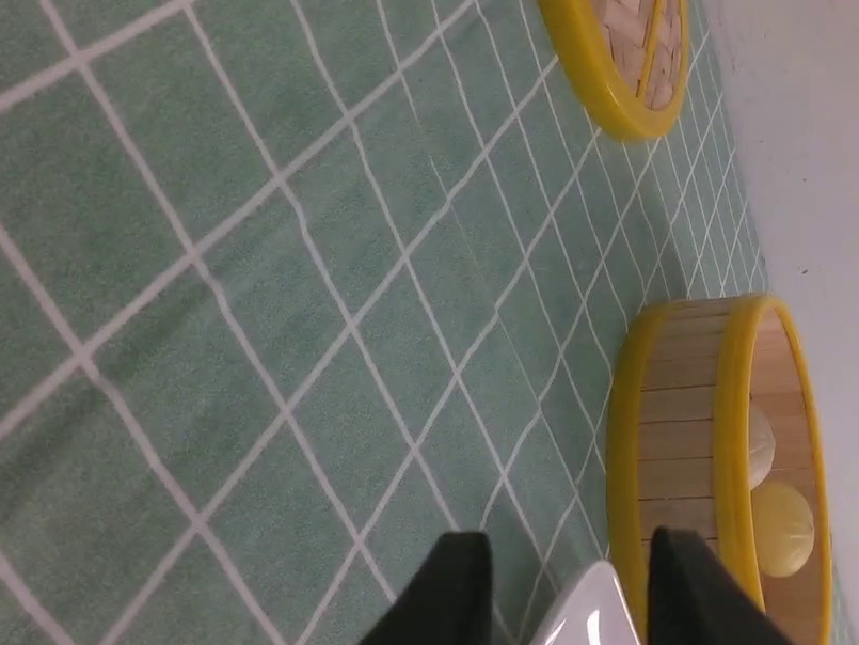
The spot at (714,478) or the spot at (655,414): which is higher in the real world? The spot at (714,478)
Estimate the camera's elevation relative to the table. 16.1 cm
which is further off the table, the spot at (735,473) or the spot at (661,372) The spot at (735,473)
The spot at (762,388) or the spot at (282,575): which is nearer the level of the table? The spot at (282,575)
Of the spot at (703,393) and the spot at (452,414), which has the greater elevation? The spot at (703,393)
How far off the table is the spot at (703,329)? 4.0 cm
